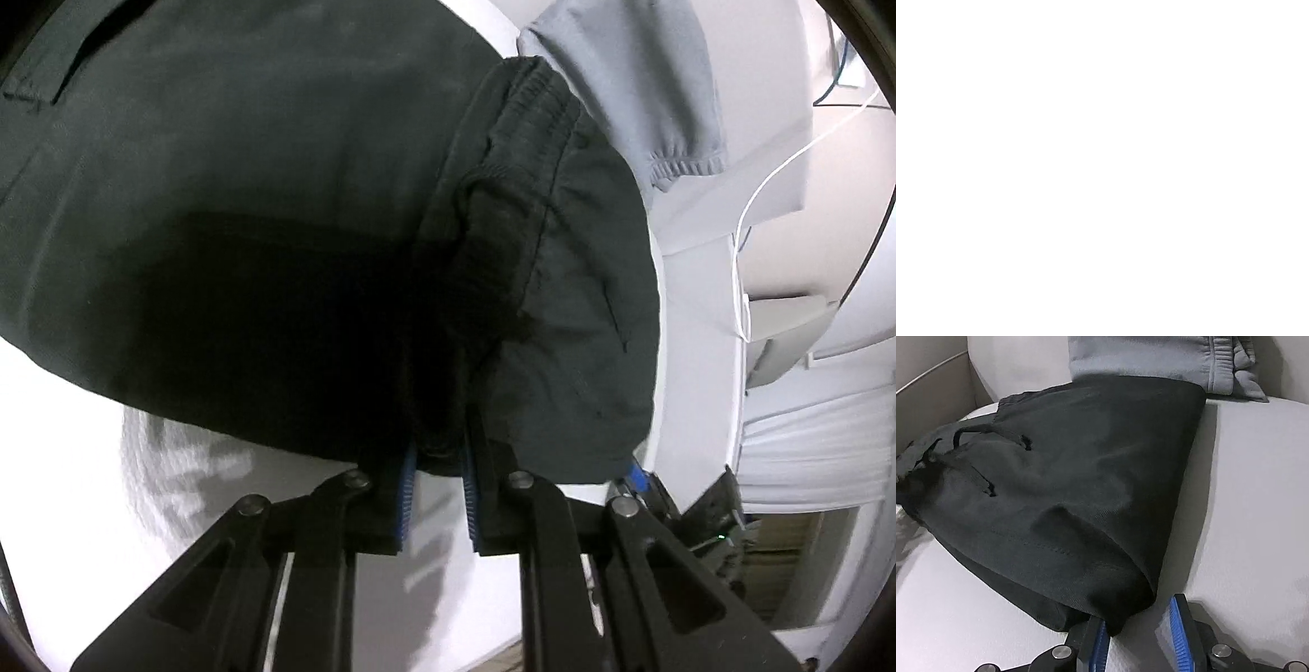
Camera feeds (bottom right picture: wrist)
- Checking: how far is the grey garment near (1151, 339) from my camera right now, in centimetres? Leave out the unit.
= 33.8
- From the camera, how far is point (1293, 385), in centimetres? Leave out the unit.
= 31.5
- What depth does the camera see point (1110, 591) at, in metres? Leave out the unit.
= 0.119
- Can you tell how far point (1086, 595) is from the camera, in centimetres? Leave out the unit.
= 11.5
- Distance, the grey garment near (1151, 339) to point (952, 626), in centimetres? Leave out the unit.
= 43.0
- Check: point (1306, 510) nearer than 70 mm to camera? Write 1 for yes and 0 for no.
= 0
